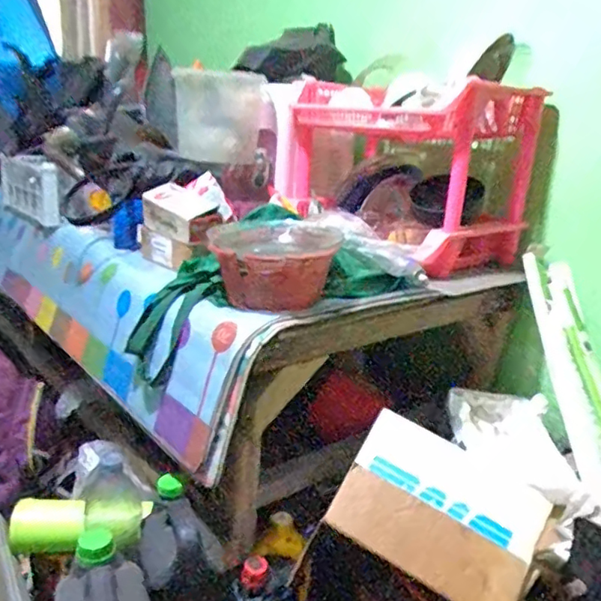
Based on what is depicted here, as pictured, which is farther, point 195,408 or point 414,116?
point 414,116

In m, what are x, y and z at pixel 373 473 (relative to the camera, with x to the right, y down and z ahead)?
(0.101, 0.241, 0.793)

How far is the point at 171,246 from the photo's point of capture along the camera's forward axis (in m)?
1.075

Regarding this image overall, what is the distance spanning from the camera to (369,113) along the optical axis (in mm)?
1236

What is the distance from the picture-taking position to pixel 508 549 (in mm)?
764

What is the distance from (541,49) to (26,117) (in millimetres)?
1670

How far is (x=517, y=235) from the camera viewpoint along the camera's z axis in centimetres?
113.1

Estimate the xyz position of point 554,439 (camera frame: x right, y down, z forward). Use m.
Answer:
(0.518, 0.283, 1.162)

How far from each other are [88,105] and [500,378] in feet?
5.166

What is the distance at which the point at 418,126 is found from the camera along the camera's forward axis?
100.8 cm

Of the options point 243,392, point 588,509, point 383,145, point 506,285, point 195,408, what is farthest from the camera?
point 383,145

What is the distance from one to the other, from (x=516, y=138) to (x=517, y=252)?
0.229 m

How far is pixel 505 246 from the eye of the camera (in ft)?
3.742

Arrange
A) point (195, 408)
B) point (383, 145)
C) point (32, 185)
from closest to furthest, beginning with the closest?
point (195, 408) → point (383, 145) → point (32, 185)

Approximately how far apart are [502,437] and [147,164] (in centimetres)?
91.0

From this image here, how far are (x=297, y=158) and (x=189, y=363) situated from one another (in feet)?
2.025

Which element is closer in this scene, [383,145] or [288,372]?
[288,372]

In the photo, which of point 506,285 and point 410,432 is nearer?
point 410,432

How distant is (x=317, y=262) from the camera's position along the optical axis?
83.4 centimetres

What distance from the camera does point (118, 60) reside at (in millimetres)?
1975

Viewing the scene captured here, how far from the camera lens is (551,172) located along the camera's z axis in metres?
1.146

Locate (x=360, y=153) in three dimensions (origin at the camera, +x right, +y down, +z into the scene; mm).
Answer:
(143, -351, 1368)

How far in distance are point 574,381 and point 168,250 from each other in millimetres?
801
